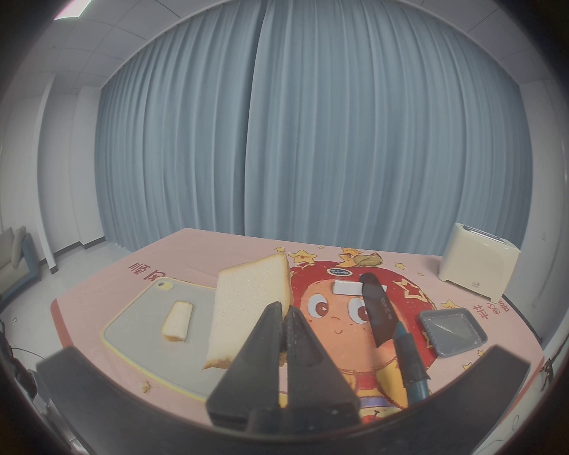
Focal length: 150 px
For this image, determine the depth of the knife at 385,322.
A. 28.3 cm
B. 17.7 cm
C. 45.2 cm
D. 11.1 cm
B.
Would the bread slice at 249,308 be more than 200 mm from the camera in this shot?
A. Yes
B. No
B.
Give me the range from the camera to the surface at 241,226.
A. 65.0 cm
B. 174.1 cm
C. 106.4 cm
C.
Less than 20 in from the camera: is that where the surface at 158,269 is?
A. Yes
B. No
A.
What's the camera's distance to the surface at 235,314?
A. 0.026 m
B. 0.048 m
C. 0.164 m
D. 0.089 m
D.
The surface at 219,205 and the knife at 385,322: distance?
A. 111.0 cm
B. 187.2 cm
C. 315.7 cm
A.
